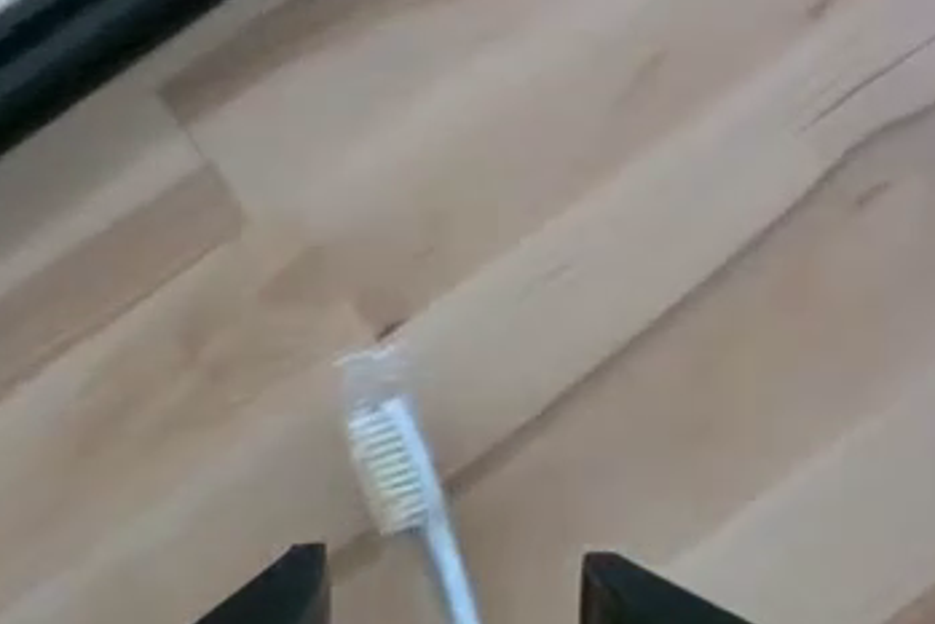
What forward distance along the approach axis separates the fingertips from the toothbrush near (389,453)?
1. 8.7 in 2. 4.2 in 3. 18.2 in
2. 4.2 in
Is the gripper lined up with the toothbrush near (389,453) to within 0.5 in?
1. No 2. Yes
1. No
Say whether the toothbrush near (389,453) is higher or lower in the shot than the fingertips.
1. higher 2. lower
1. higher
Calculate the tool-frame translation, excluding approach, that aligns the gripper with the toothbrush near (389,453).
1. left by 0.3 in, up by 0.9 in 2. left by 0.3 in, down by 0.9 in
2. left by 0.3 in, down by 0.9 in
